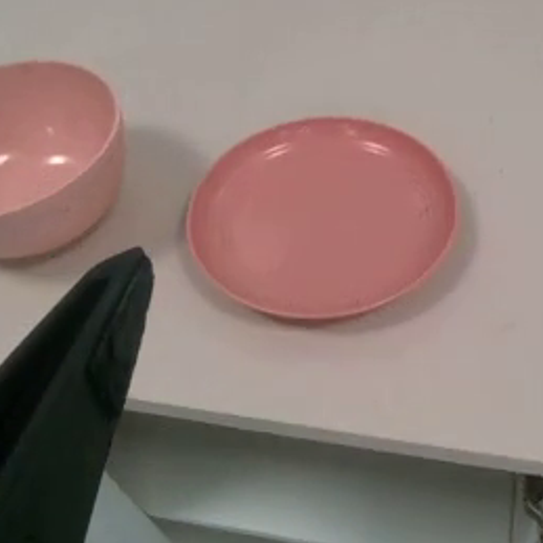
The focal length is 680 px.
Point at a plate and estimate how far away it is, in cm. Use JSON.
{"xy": [323, 202], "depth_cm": 45.2}
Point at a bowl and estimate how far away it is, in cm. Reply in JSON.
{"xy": [3, 151], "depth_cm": 46.4}
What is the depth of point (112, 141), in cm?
39.5
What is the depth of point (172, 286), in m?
0.418
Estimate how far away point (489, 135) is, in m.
0.481
